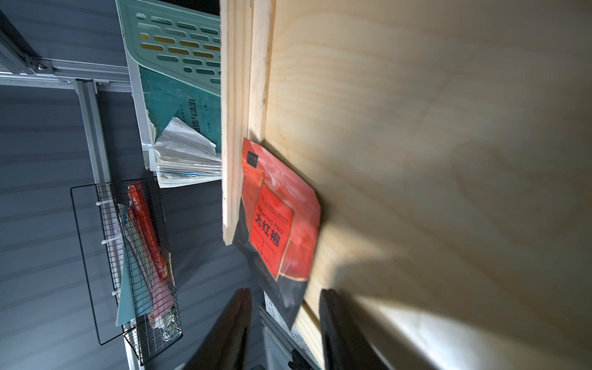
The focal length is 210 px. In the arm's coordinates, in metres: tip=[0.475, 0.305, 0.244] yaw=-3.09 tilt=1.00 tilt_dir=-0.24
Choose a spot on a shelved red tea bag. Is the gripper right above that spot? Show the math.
Shelved red tea bag: at (279, 221)
Spot straight below the gripper: (315, 285)
Offset right in the picture ≈ -0.028 m
Offset up in the picture ≈ 0.023 m
Picture right, in the arm's axes = (cos(yaw), sin(yaw)) = (cos(-3.09), sin(-3.09)) = (-0.999, -0.052)
Picture up, in the arm's axes = (-sin(yaw), cos(yaw)) = (0.052, -0.999)
Move = offset right · picture right + offset up · picture up = -0.028 · (-0.999, -0.052) + 0.023 · (0.052, -0.999) = (0.029, -0.022) m
Goal = tip + move = (0.475, 0.305) + (0.029, -0.022) = (0.504, 0.283) m
Length of the move = √(0.029² + (-0.022)²) = 0.036 m
Lined up (within 0.02 m)? 0.036 ≥ 0.02, so no
